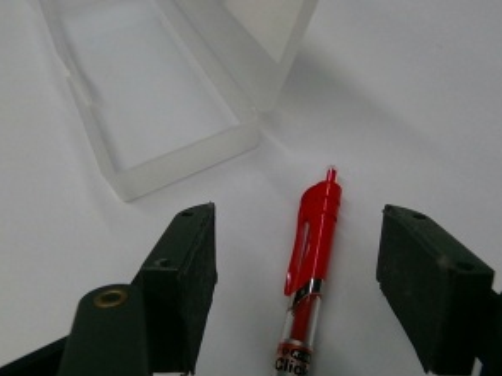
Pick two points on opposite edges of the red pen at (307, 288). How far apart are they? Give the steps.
True size ≈ 1.3 cm
Edge pixels: (286, 285), (320, 291)
Size in the image = √((320 − 286)² + (291 − 285)²) = 35 px
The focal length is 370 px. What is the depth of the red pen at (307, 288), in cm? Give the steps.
Distance = focal length × true size ÷ size in the image = 370 × 1.3 ÷ 35 = 13.7 cm
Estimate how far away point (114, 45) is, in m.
0.23
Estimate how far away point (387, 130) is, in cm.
18.4
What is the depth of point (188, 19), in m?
0.24
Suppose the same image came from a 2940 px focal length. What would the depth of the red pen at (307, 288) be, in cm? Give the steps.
Distance = focal length × true size ÷ size in the image = 2940 × 1.3 ÷ 35 = 109.2 cm
